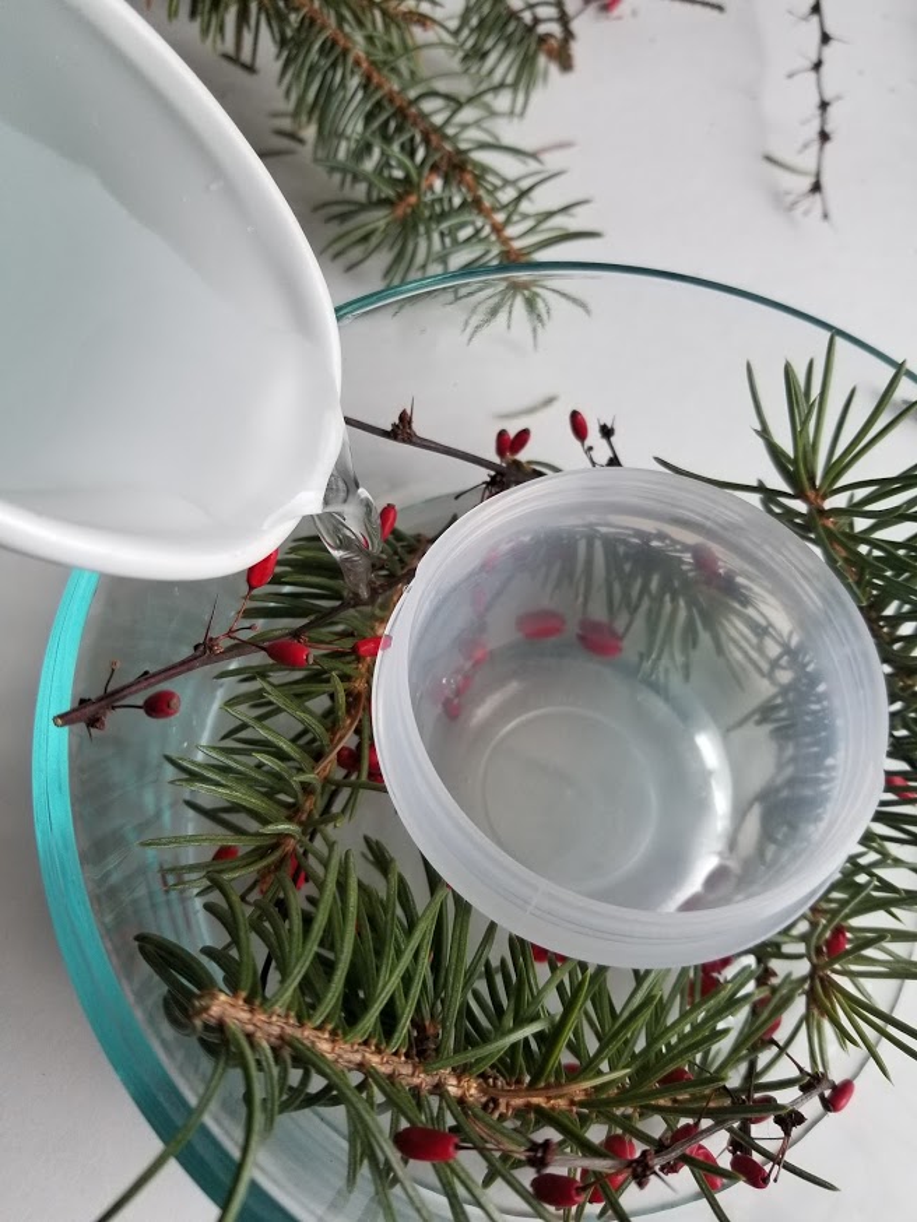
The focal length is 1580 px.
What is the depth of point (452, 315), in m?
0.29
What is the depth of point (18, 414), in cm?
20.1
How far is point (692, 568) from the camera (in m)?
0.29
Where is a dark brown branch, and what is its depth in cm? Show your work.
Location: (439, 448)
Opposite edges: (345, 415), (531, 477)
Apparent size = sqrt((531 - 345)^2 + (477 - 415)^2) = 196 px
True size: about 3.3 cm
Depth = focal length * true size / apparent size = 1580 * 3.3 / 196 = 26.6 cm
